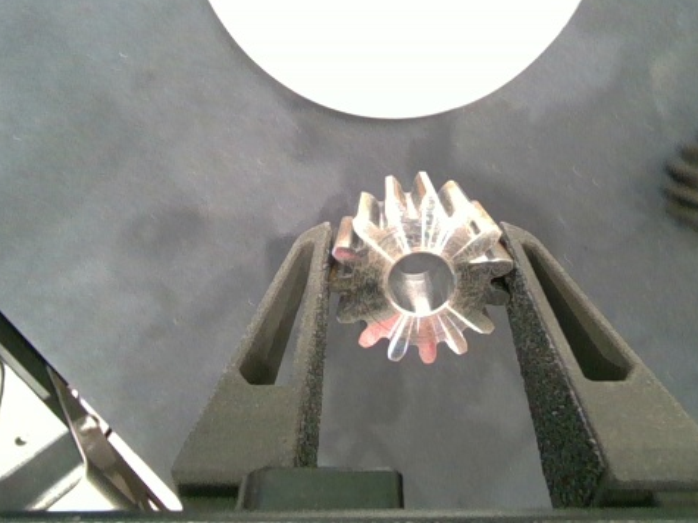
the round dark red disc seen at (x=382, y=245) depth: not in this picture
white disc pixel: (x=393, y=49)
